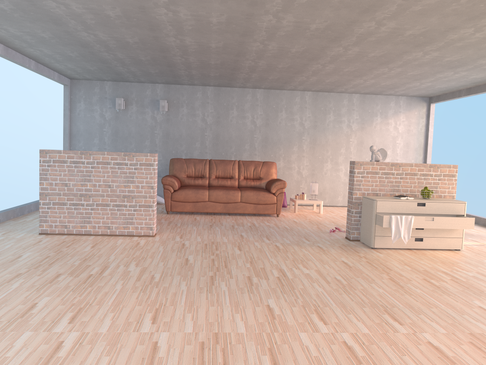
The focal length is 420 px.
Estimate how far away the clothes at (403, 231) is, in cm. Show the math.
Opposite edges: (405, 215), (405, 244)
True span ≈ 34.1 cm
Span in the image = 244 - 215 = 29 px
Depth = focal length * true span / span in the image = 420 * 34.1 / 29 = 493.9 cm
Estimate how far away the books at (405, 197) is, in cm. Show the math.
Opposite edges: (394, 196), (413, 198)
True span ≈ 24.8 cm
Span in the image = sqrt((413 - 394)^2 + (198 - 196)^2) = 19 px
Depth = focal length * true span / span in the image = 420 * 24.8 / 19 = 548.2 cm
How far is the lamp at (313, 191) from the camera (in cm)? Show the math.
Opposite edges: (314, 182), (313, 199)
True span ≈ 34.3 cm
Span in the image = sqrt((314 - 313)^2 + (199 - 182)^2) = 17 px
Depth = focal length * true span / span in the image = 420 * 34.3 / 17 = 847.4 cm
